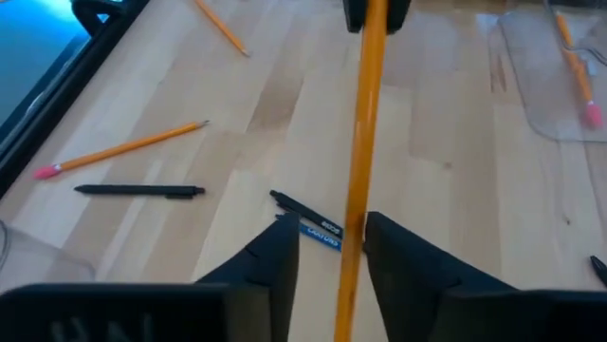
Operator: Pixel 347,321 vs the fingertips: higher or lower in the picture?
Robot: lower
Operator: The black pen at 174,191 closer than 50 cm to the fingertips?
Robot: yes
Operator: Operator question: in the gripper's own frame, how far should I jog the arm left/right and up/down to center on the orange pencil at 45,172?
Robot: left by 30.9 cm, then down by 6.1 cm
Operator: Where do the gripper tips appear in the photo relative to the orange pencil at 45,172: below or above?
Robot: below
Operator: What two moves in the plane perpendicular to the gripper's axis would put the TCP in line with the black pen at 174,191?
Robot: left by 15.2 cm, then down by 7.4 cm
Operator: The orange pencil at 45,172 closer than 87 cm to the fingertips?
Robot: yes
